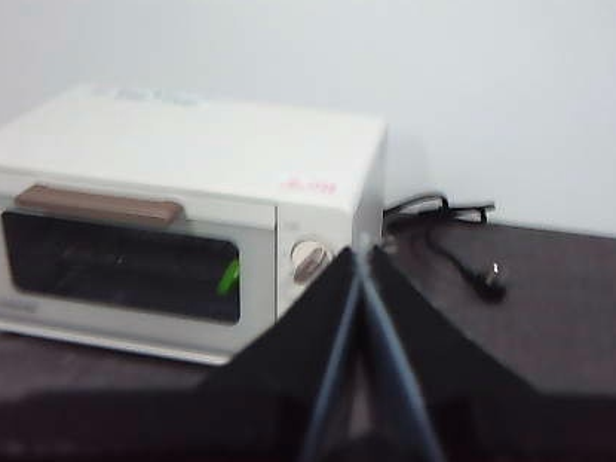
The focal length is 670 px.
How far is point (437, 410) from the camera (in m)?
0.072
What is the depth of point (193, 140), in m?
0.646
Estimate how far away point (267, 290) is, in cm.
58.4
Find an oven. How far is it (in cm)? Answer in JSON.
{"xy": [174, 159], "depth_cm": 60.4}
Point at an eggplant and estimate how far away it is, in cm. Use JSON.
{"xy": [229, 278], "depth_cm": 58.6}
